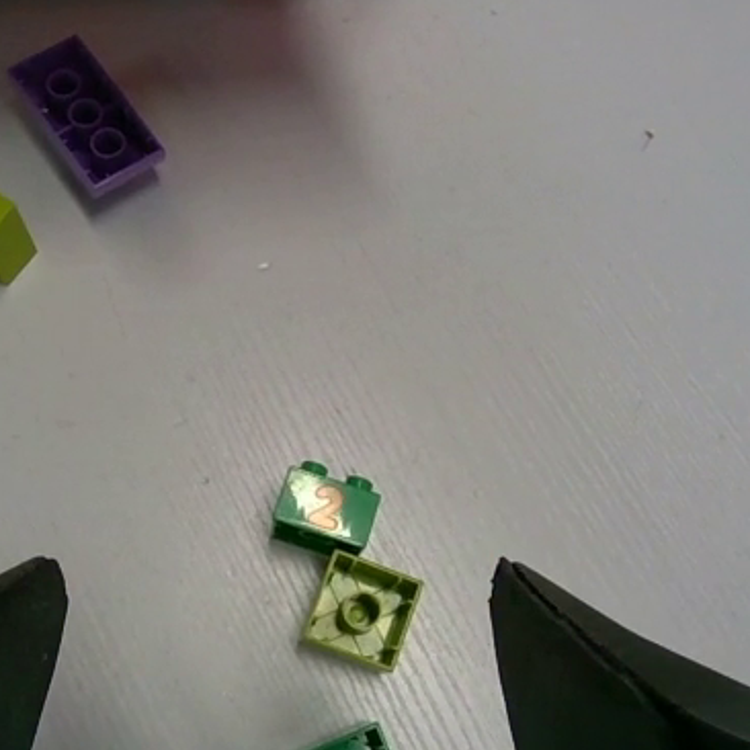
Q: If the gripper's shell got scuffed by the purple lego at [93, 126], which side, left or right in the camera's view, would the scuff most likely be on?
A: left
Q: A point further along the ray from the purple lego at [93, 126] past the dark green lego at [324, 515] lies on which side of the dark green lego at [324, 515], left or right?
A: right
